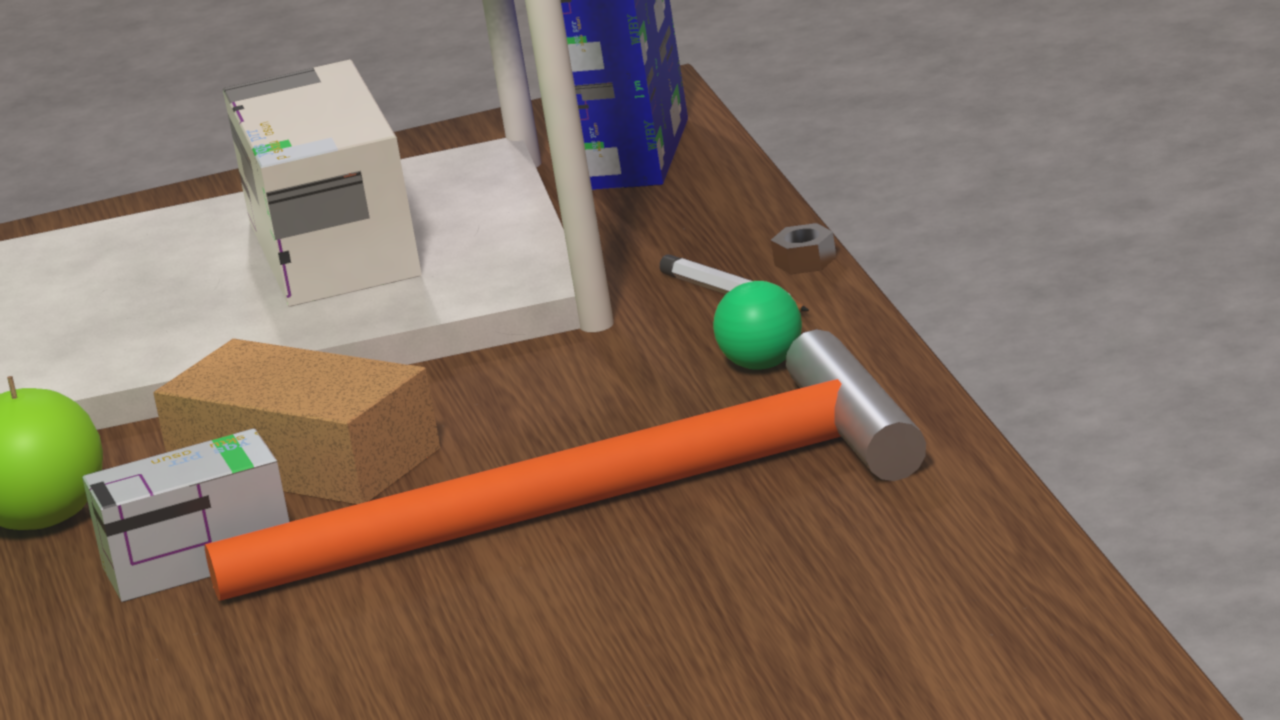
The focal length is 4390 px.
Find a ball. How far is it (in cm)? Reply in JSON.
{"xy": [757, 324], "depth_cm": 195.5}
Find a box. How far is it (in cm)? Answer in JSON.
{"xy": [307, 415], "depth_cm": 190.8}
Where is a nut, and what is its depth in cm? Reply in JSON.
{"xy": [803, 248], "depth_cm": 206.6}
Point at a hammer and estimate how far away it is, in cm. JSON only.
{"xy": [590, 473], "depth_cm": 186.5}
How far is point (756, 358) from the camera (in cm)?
196.2
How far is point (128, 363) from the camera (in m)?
2.050
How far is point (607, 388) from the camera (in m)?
1.986
